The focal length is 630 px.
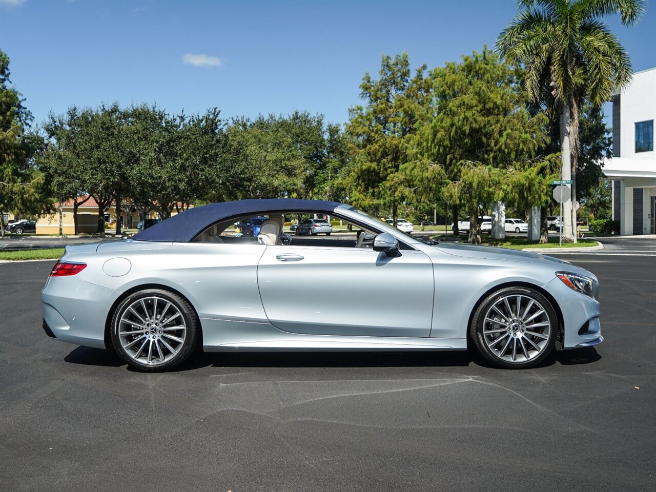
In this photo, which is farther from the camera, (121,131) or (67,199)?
(67,199)

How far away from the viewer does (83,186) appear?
132 ft

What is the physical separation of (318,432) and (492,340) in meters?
2.16

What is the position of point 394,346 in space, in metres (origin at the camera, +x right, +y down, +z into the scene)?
(0.59, 0.88, 5.52)

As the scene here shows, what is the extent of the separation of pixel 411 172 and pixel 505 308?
25.3 metres

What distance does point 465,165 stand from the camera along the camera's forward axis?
28969 mm

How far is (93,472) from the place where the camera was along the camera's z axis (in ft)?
11.4

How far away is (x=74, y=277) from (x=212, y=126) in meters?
36.2

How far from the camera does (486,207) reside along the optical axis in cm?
3053

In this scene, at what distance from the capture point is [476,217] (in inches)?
1202

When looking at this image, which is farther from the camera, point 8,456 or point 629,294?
point 629,294

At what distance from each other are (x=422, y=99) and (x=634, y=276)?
30.4 metres

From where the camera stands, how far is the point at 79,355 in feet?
20.9

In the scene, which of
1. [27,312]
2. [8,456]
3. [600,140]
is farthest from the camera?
[600,140]

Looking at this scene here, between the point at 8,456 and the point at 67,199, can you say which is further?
the point at 67,199

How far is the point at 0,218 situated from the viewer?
177 ft

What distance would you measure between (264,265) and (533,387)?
2498 mm

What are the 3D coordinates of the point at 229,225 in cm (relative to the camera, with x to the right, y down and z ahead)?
(-95, -20, 605)

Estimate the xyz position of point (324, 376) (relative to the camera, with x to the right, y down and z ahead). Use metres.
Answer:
(-0.03, 1.15, 5.51)

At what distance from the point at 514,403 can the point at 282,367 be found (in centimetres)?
218

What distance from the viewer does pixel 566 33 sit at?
27969 millimetres

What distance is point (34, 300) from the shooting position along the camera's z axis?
1051 centimetres

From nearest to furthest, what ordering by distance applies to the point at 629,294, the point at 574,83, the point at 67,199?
the point at 629,294
the point at 574,83
the point at 67,199
